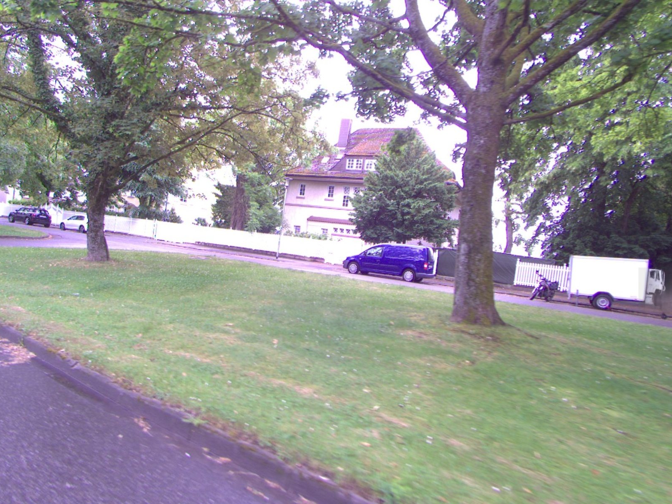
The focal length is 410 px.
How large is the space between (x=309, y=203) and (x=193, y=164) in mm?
19305

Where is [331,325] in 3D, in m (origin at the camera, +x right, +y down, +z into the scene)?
(-0.08, 1.20, 6.98)

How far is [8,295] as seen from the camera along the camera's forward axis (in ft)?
23.3

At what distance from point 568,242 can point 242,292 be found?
19.0m

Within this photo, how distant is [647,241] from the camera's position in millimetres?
20352

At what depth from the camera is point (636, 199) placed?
72.0 feet

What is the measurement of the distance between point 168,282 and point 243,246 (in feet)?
69.1

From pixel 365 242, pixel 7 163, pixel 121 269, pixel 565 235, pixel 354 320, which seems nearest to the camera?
pixel 354 320

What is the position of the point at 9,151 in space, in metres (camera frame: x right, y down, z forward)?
(-14.98, -4.43, 18.61)

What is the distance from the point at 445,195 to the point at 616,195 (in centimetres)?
850

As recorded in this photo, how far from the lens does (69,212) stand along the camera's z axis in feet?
136

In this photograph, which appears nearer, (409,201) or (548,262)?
(548,262)

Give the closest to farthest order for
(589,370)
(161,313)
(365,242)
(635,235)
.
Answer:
(589,370), (161,313), (635,235), (365,242)

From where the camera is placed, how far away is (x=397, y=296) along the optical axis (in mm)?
11680

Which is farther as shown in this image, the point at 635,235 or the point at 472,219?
the point at 635,235

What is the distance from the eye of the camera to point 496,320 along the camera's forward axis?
292 inches

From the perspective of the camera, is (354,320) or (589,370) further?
(354,320)

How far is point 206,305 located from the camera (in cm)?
809

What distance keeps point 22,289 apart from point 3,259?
5.21 metres

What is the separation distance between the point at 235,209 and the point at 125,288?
2470 cm

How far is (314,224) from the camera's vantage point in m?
36.8

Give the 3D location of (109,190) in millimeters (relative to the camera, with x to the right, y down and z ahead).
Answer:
(-6820, -1793, 12296)

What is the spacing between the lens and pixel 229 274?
13206mm
